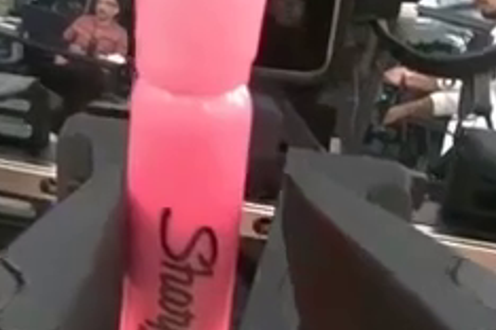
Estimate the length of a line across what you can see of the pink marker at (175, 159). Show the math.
Real size ≈ 1.6 cm
Edge pixels: (128, 158), (245, 162)
Apparent size = √((245 - 128)² + (162 - 158)²) = 117 px
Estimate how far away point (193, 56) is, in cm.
8.8
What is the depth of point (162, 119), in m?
0.092
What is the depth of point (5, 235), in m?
0.216
